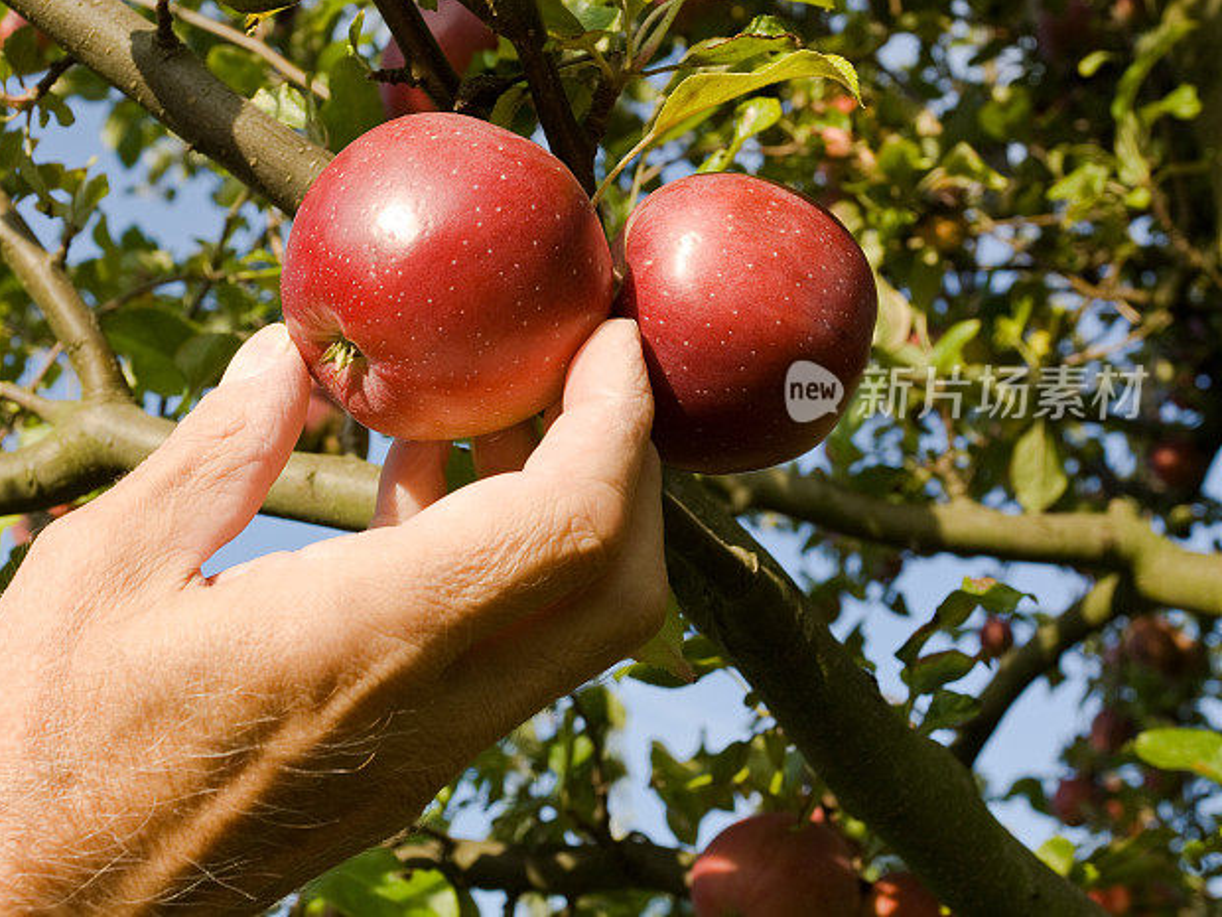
the fruit cluster at <535, 273> to the apple at <442, 277> dist	0.021 m
range to the apple at <442, 277>	0.438 m
the apple at <442, 277>_width	0.074 m
the fruit cluster at <535, 273> longest visible dimension	0.137 m
